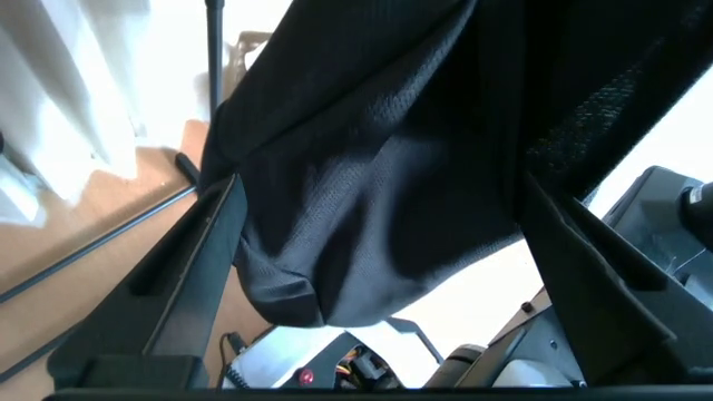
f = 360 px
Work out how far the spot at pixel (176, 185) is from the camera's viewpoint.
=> 111cm
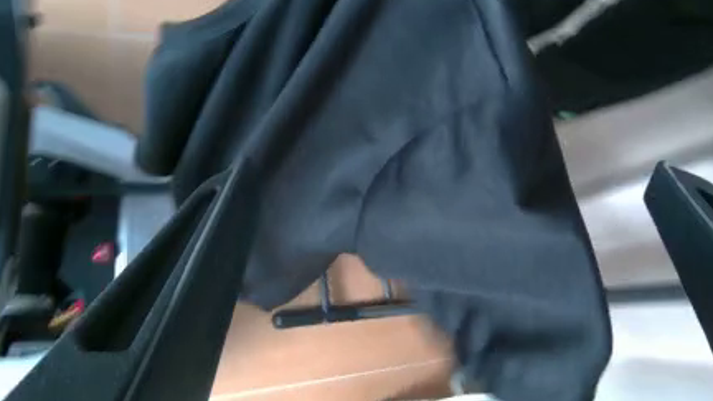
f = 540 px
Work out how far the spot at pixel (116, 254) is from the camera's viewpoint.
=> 90cm
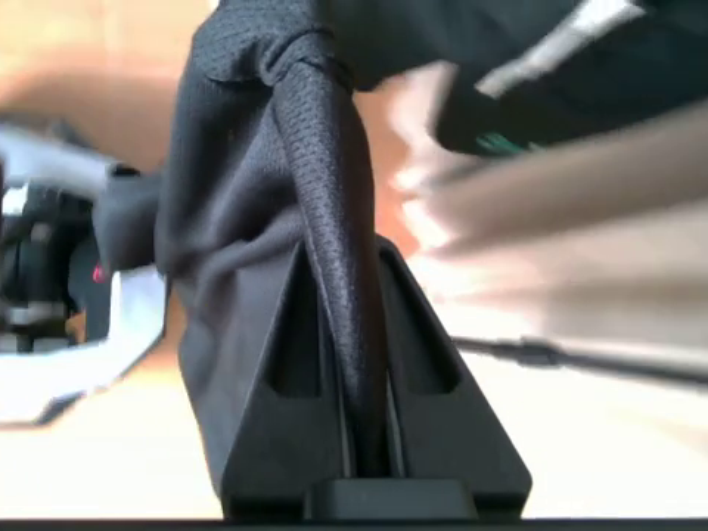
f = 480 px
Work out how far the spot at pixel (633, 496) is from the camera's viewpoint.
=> 81cm
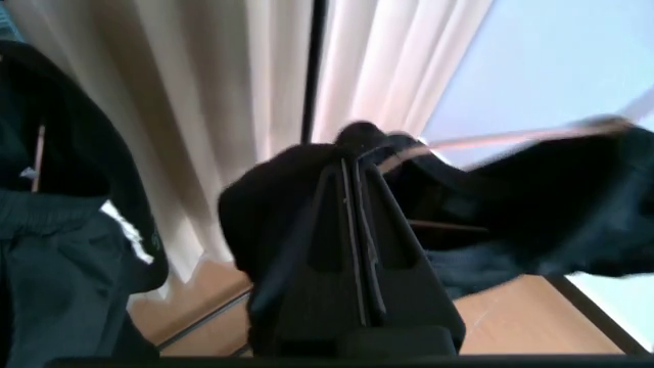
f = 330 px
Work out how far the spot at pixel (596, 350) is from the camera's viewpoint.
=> 128cm
